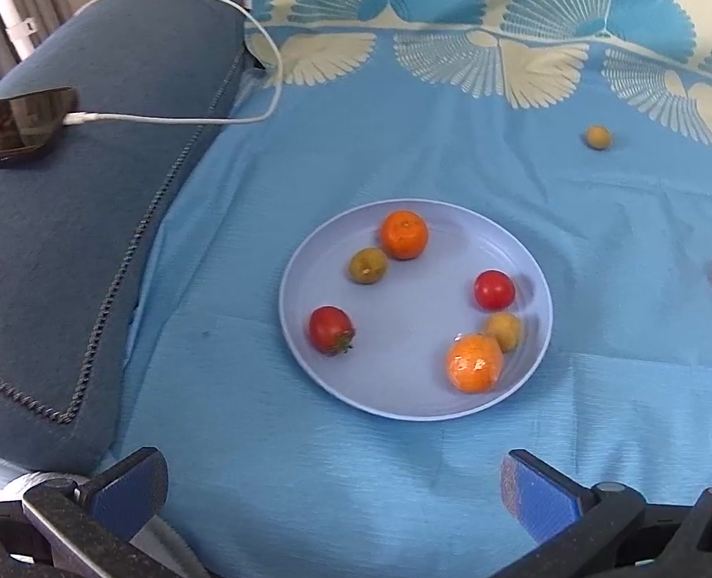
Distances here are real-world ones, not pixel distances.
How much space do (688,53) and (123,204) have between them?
2.258ft

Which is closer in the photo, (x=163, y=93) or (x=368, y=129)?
(x=163, y=93)

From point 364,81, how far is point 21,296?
462mm

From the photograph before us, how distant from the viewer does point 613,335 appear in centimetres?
35.6

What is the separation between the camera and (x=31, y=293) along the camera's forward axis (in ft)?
0.889

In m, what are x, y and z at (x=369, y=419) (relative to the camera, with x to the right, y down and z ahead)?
(0.009, 0.084, 0.323)

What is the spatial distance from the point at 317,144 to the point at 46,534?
479 mm

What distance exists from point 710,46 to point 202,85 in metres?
0.639

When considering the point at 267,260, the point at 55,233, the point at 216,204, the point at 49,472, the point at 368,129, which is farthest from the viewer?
the point at 368,129

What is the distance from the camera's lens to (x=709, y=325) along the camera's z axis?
0.358m

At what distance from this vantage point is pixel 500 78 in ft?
1.798

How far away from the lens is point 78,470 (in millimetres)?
289

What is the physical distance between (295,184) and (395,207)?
10.6 cm

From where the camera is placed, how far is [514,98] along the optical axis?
1.791 feet

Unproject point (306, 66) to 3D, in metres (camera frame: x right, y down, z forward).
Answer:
(-0.061, -0.287, 0.614)

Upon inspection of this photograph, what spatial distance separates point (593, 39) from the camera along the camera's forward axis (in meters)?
0.556

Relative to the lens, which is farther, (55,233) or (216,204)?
(216,204)

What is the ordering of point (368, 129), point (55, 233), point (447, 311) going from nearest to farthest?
point (55, 233) < point (447, 311) < point (368, 129)

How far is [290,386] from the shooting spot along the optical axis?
13.36 inches

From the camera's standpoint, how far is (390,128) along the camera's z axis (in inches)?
20.35

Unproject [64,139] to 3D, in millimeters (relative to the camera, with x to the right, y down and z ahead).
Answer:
(-204, -110, 310)

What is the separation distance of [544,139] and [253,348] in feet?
1.216

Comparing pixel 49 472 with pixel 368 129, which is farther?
pixel 368 129
